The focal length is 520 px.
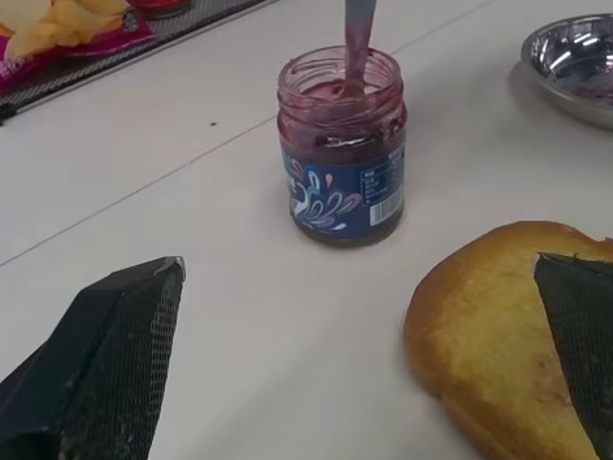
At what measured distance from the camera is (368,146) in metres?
0.206

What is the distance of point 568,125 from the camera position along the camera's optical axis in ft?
0.981

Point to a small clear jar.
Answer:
(343, 147)

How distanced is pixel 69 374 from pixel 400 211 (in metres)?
0.199

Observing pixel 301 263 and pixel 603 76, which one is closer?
pixel 301 263

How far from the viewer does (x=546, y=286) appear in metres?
0.100

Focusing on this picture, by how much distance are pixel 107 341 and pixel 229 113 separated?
29.7cm

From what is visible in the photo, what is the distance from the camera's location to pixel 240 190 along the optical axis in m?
0.286

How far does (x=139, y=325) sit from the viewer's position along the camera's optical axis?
0.261ft

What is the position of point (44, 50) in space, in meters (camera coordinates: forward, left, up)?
(0.387, 0.197, 0.136)

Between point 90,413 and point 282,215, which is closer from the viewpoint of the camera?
point 90,413

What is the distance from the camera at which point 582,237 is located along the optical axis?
0.211 metres

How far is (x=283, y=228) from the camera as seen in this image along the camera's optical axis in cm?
26.0

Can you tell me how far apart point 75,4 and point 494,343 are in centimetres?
37.4

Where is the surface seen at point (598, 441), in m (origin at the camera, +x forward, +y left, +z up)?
(0.081, -0.047, -0.034)

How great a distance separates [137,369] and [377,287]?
0.519 feet

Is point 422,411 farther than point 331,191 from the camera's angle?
No

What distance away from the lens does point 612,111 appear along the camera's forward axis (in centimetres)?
26.9
